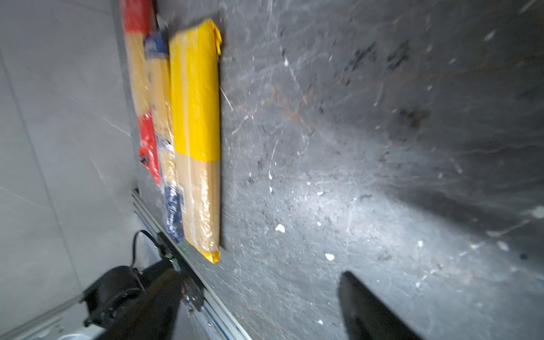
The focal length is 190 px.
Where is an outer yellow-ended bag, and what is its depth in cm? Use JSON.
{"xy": [195, 43], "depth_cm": 18.7}
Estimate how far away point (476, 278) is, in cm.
10.2
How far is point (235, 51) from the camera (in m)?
0.186
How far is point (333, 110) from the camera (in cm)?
13.5
